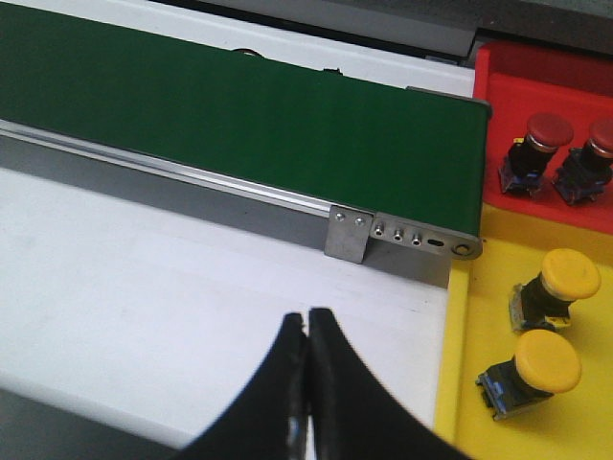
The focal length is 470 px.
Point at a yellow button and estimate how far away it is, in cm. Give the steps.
Position in the image: (548, 363)
Edges: (515, 361), (579, 361)
Size in pixels = 579 - 515 = 64 px
Real size: about 3.7 cm
Distance = focal length * real size / size in pixels = 470 * 3.7 / 64 = 27.2 cm
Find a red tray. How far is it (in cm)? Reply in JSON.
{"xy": [524, 80], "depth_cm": 55.9}
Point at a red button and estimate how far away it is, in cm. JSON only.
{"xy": [550, 129], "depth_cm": 39.9}
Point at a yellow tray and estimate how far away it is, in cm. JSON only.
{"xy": [571, 425], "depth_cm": 33.4}
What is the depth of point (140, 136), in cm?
38.6
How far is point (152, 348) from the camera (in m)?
0.356
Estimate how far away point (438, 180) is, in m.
0.372
